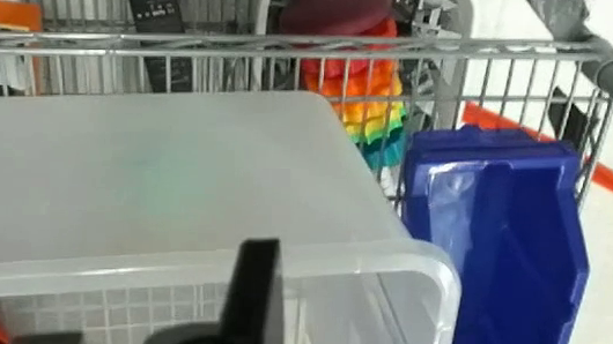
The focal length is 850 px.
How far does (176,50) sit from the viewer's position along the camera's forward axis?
70.6cm

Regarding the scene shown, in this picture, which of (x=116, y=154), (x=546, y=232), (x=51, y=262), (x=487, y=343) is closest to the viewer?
(x=51, y=262)

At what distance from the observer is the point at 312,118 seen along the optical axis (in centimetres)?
66.1

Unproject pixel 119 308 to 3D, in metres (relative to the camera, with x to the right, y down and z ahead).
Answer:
(-0.166, 0.123, 0.770)

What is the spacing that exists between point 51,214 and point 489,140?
1.149 feet

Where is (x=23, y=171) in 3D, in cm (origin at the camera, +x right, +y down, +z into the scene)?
(-18.5, 0.0, 57.2)

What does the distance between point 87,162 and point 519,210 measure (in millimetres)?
352

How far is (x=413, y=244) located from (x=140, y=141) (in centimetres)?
23.7

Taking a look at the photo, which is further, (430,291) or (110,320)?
(110,320)

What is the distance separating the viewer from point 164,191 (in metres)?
0.550

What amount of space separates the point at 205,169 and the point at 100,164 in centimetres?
7.1

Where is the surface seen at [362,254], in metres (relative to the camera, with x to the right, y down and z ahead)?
(0.031, 0.045, 0.464)

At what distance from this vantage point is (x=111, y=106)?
683 millimetres

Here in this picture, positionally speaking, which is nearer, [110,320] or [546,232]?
[546,232]

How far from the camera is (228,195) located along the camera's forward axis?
543mm

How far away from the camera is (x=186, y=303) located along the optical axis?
0.777 meters

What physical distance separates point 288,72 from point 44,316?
314 millimetres

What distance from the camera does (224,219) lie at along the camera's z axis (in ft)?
1.699

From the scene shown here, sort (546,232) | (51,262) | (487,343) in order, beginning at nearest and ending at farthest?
1. (51,262)
2. (546,232)
3. (487,343)

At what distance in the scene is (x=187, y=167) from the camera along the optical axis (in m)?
0.579

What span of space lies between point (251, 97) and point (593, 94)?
0.287m

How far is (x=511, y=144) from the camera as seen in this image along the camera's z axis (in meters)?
0.681

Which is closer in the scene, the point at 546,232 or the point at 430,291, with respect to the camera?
the point at 430,291
